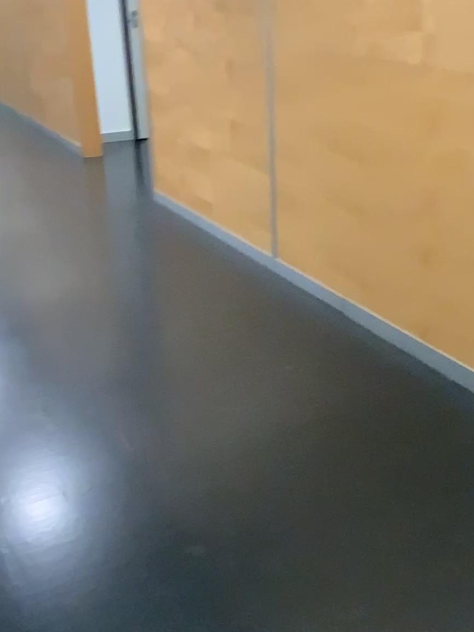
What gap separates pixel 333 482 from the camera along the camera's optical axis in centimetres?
253

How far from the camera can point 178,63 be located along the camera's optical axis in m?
4.78

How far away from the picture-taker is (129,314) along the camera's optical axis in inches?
152

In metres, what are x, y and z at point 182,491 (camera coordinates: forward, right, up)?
(2.54, -0.16, -0.51)

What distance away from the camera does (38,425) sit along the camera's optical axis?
2.94 meters

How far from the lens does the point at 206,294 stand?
160 inches

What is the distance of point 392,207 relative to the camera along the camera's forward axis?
3.24m

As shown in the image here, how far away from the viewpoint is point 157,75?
503 cm

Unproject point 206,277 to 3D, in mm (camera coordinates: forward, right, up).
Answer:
(4277, -146, 189)

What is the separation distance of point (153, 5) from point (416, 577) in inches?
149

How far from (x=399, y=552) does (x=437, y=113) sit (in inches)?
58.3

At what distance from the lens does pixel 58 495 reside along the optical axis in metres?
2.54

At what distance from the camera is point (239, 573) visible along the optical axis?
2.18 meters

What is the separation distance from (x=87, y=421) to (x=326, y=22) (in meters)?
1.77

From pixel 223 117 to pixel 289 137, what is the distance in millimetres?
664

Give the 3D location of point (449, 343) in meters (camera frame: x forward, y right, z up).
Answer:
(3.09, 0.76, -0.10)
